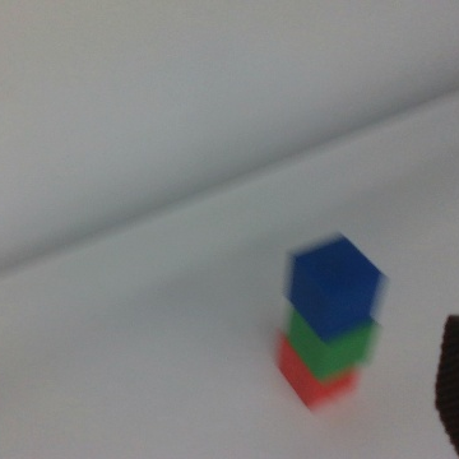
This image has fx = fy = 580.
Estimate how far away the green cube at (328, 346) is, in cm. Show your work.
Real size ~ 6.4 cm
Edge pixels: (289, 340), (369, 354)
Size in pixels = sqrt((369 - 289)**2 + (354 - 340)**2) = 81 px
Distance = focal length * real size / size in pixels = 580 * 6.4 / 81 = 45.8 cm
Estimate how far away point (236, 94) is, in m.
0.690
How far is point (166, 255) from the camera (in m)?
0.644
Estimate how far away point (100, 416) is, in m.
0.502
